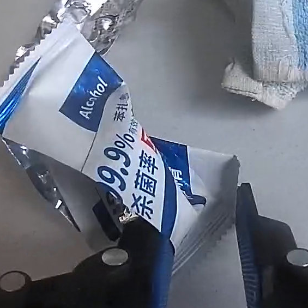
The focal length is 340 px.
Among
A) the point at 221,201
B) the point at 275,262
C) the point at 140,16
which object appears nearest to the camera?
the point at 275,262

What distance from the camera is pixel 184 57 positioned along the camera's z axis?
15.9 centimetres

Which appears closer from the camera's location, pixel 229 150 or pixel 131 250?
pixel 131 250

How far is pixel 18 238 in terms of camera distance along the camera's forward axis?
0.163 m

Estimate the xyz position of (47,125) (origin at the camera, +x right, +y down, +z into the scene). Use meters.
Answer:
(-0.035, -0.009, 0.106)

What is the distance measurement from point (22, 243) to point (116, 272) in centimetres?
10.2

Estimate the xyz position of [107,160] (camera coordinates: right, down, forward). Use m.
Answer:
(-0.015, 0.002, 0.104)

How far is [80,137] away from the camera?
106 millimetres

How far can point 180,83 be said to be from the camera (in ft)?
0.510

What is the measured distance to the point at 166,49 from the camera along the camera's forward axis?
0.537 ft

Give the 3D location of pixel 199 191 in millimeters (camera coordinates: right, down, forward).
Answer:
(16, 14, 123)

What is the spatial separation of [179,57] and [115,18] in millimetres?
49

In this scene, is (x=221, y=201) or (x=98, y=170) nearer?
(x=98, y=170)

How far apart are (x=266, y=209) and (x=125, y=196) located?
60mm

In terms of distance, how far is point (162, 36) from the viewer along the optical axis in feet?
0.548

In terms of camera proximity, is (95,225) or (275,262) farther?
(95,225)

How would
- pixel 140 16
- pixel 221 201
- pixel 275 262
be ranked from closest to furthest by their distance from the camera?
pixel 275 262
pixel 221 201
pixel 140 16

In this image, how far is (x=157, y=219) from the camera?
10.2cm

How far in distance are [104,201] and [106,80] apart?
4.5 centimetres

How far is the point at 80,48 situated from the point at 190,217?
7.4 cm

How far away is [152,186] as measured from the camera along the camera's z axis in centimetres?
10.7

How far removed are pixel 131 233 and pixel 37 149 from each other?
0.129ft

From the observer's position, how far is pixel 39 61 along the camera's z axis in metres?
0.114
